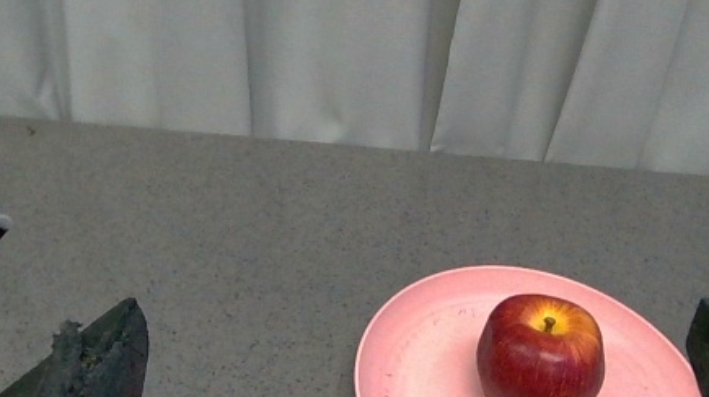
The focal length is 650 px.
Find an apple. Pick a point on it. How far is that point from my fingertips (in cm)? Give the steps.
Where the fingertips would meet: pixel (416, 319), depth ≈ 10.2 cm
Apple: pixel (538, 353), depth ≈ 37.6 cm
Ahead = object depth - fingertip depth = 37.6 - 10.2 = 27.4 cm
Right of the fingertips ≈ 9.8 cm
Down from the fingertips ≈ 7.0 cm
Distance = sqrt(ahead^2 + right^2 + down^2) = sqrt(27.4^2 + 9.8^2 + 7.0^2) = 29.9 cm
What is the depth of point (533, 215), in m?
0.63
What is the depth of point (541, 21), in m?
0.64
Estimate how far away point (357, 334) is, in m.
0.48
